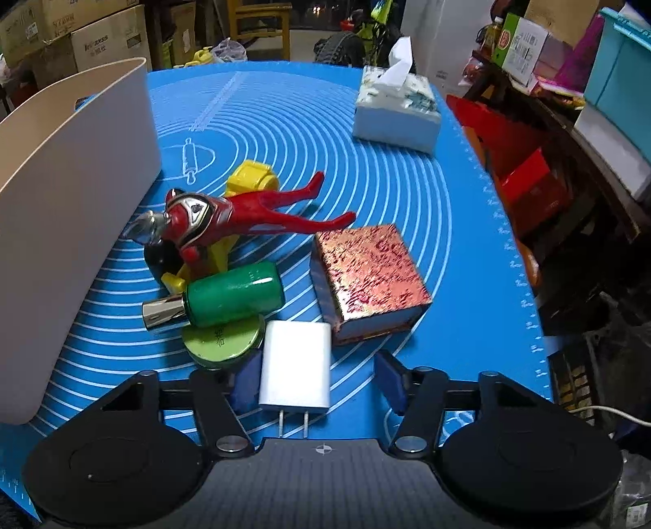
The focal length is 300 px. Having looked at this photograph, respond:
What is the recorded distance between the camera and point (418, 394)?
0.262 ft

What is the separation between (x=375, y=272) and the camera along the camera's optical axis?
16.3 cm

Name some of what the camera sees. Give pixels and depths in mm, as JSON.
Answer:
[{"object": "white plug charger", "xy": [296, 366], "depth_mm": 146}, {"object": "green round tin", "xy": [221, 340], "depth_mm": 153}, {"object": "red patterned box", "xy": [368, 277], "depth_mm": 161}, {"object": "tissue box", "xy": [396, 108], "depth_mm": 259}, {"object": "yellow toy", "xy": [252, 177], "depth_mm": 190}]

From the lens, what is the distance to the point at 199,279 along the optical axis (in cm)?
14.8

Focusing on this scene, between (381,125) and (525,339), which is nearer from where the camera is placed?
(525,339)

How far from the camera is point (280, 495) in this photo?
0.144ft

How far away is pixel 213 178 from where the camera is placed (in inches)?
9.82

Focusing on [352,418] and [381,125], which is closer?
[352,418]

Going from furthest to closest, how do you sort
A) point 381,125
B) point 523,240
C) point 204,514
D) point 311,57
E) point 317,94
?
1. point 311,57
2. point 523,240
3. point 317,94
4. point 381,125
5. point 204,514

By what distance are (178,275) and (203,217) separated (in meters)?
0.04

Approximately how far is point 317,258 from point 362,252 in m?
0.03

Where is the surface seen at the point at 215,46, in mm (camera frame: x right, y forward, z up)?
(-649, 1295, 1420)

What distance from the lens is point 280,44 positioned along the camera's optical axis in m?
1.83

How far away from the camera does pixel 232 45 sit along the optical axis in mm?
1261

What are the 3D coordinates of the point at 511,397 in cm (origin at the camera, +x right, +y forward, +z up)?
(5.7, 7.6, -3.4)

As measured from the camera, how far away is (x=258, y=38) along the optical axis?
6.266 ft

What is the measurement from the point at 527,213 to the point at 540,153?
16.6 cm
